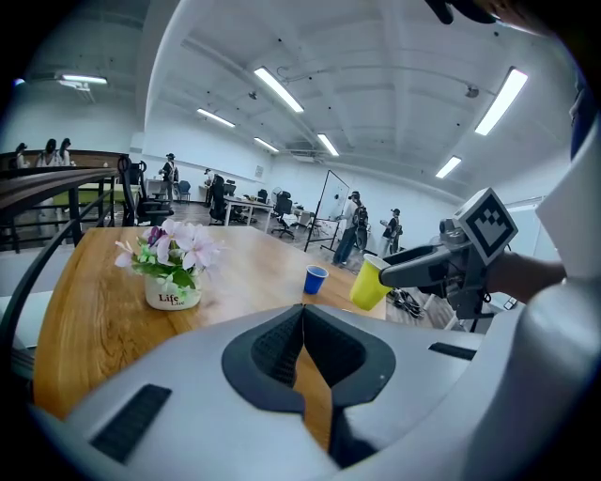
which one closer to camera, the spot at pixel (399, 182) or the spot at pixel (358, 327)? spot at pixel (358, 327)
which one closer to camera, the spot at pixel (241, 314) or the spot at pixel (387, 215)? spot at pixel (241, 314)
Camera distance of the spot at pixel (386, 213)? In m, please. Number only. 4.47
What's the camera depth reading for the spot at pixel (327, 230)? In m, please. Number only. 4.71
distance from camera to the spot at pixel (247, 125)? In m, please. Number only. 4.17
